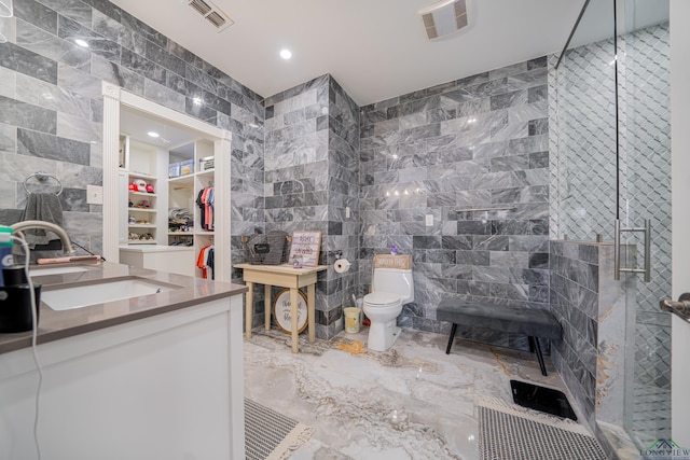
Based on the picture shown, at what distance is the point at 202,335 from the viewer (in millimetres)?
808

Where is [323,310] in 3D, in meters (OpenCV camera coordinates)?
(-0.21, 0.82, 2.52)

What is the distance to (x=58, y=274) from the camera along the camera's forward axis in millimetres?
1199

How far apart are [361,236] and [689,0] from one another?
268 cm

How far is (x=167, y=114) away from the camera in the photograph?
2.12 m

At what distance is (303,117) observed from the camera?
2.67 m

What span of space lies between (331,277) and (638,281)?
209 centimetres

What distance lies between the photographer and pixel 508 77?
7.90 ft

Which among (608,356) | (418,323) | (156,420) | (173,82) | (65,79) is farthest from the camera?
(418,323)

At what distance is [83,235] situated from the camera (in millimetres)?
1697

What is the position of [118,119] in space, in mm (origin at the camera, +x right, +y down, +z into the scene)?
(-1688, -826, 1843)

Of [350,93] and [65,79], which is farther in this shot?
[350,93]

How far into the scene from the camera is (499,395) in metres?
1.69

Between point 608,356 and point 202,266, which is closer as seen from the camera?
point 608,356

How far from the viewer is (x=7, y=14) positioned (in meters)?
1.27

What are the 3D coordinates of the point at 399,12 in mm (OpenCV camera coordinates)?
(404, -1618, 1840)

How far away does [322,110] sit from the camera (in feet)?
8.34

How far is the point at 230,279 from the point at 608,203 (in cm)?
315

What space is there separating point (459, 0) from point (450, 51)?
0.53 m

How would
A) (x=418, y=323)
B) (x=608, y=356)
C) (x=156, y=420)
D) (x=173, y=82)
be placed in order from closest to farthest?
(x=156, y=420)
(x=608, y=356)
(x=173, y=82)
(x=418, y=323)

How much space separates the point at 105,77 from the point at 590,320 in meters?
3.60

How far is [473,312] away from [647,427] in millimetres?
1032
